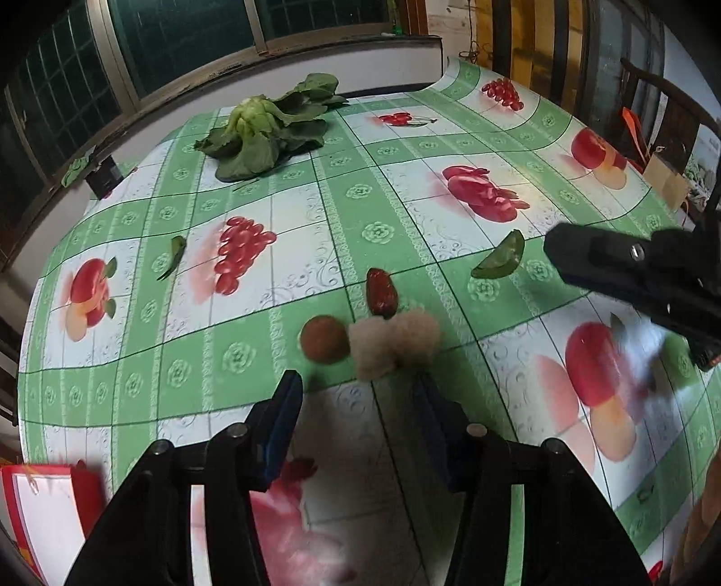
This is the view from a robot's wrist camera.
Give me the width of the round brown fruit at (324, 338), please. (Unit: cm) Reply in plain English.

The real-world width of the round brown fruit at (324, 338) is close to 2.3cm.

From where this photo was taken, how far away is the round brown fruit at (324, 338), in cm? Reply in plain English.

Measured from the camera, the round brown fruit at (324, 338) is 13.0cm away.

